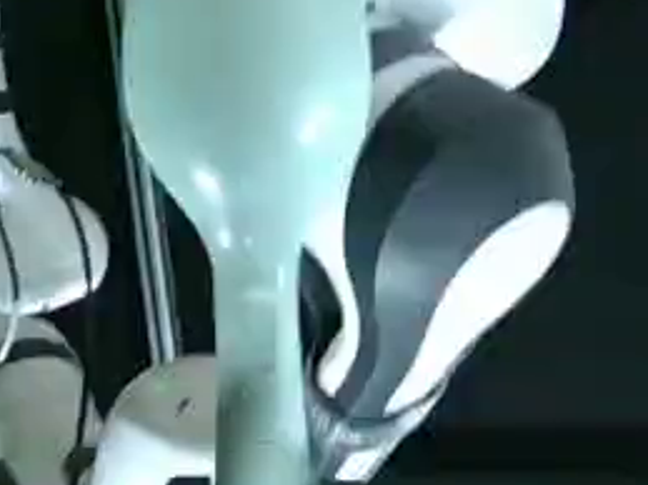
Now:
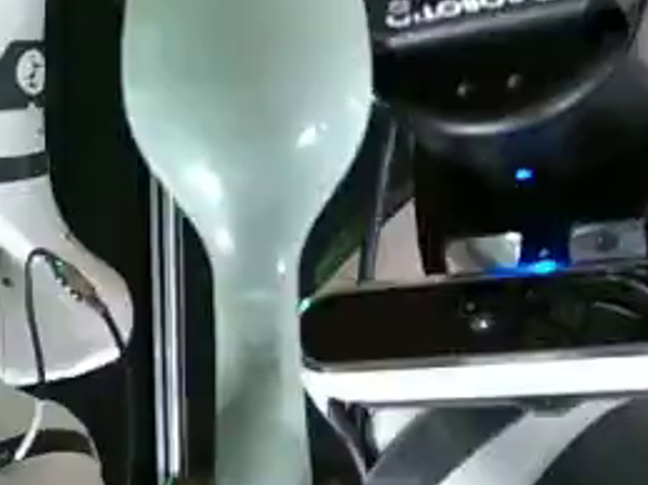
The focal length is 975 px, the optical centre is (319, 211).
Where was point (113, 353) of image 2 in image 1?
[89, 285]
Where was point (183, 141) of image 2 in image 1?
moved
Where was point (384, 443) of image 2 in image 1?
hidden
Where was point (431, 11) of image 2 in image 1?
out of view
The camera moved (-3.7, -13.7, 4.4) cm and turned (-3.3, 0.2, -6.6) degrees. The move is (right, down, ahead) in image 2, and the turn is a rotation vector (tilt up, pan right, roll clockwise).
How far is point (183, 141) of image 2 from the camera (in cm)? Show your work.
Match in image 1: it moved, so can't triangulate
Depth by eye ≈ 13.4 cm
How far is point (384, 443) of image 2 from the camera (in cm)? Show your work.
Match in image 1: hidden, so can't triangulate
Depth by eye ≈ 33.5 cm
